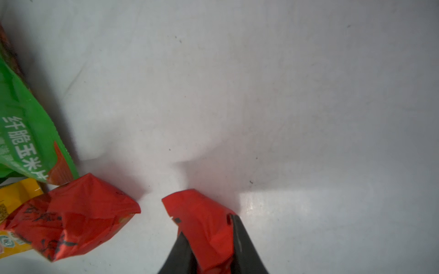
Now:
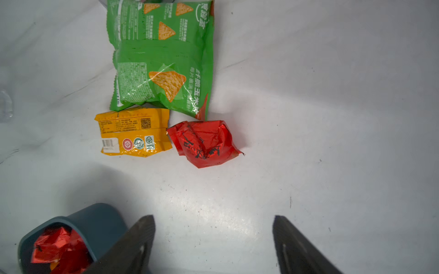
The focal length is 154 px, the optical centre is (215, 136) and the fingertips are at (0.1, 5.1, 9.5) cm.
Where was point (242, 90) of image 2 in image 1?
[102, 114]
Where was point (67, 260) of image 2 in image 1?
out of view
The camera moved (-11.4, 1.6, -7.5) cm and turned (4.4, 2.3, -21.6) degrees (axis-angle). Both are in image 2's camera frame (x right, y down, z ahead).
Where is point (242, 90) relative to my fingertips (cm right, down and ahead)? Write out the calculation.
Match in image 1: (102, 114)
Lens distortion: small
Without the rotation = (102, 114) rotated by (-4.4, -2.3, 21.6) degrees = (109, 84)
Parallax in x = 109 − 242 = -133 px
Pixels from centre = 109 − 215 = -106 px
Depth = (focal length × move right − pixels from centre × move ahead) ÷ parallax = (154 × (-11.4) − (-106) × (-7.5)) ÷ (-133) = (-1755.6 − 795) ÷ (-133) = -2550.6 ÷ (-133) = 19.2 cm
Right of the camera ≈ 3.4 cm
Down from the camera ≈ -5.4 cm
Offset = (right, down, depth) − fingertips = (3.4, -5.4, 19.2) − (0.1, 5.1, 9.5) = (3.3, -10.5, 9.7) cm
If I closed now, would that point be between the fingertips? no
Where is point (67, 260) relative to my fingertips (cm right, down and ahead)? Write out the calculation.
Match in image 1: out of view, so can't triangulate
Depth by eye ≈ 20.8 cm
Right of the camera ≈ -20.1 cm
Down from the camera ≈ 15.7 cm
Offset = (right, down, depth) − fingertips = (-20.1, 15.7, 20.8) − (0.1, 5.1, 9.5) = (-20.2, 10.6, 11.3) cm
If I closed now, would that point be between the fingertips? no
